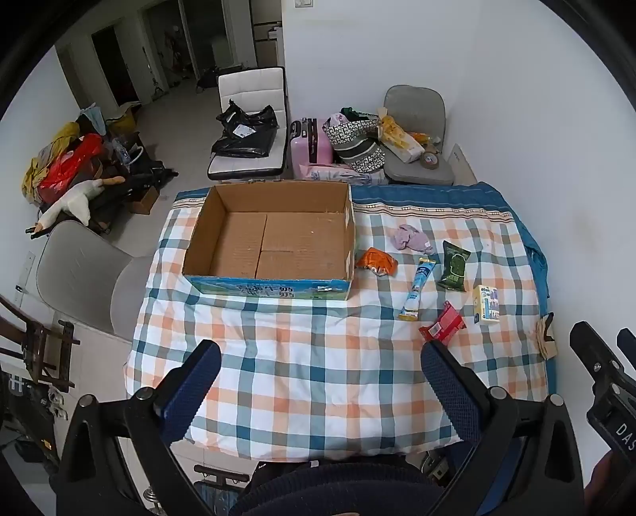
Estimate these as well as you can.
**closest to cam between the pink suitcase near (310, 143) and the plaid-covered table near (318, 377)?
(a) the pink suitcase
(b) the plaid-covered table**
b

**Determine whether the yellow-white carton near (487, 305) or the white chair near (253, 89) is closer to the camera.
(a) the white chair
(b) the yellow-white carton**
b

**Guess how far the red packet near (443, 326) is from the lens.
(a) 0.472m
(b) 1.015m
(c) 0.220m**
a

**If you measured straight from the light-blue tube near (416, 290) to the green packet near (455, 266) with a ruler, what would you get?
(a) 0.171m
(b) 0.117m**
b

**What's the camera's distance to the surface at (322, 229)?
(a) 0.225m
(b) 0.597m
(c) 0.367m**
b

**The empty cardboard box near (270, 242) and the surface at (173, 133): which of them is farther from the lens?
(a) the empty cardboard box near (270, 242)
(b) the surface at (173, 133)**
b

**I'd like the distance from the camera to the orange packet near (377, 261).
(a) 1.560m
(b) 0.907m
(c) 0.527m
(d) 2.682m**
c

